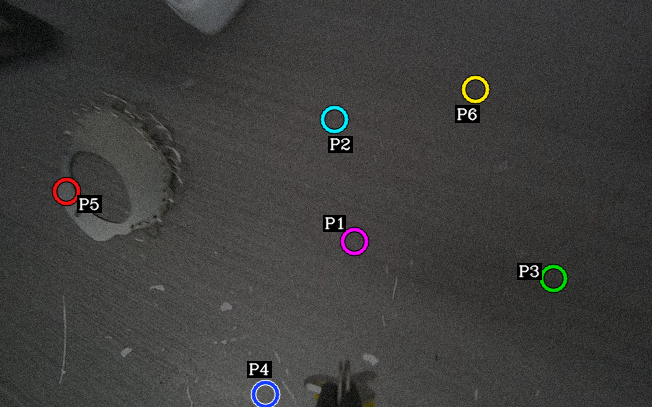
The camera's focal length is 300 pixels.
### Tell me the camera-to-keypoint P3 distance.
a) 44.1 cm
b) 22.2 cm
b

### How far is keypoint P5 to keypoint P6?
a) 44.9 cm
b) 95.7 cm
a

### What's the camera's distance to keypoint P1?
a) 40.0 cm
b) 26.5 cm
b

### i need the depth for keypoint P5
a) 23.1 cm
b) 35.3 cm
b

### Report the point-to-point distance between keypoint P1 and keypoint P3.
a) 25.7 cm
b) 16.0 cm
b

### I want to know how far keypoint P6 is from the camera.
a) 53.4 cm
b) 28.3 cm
b

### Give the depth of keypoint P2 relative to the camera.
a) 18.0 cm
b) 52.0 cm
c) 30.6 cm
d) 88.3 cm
c

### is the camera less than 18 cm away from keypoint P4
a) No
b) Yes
a

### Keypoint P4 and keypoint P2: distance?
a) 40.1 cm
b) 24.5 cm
b

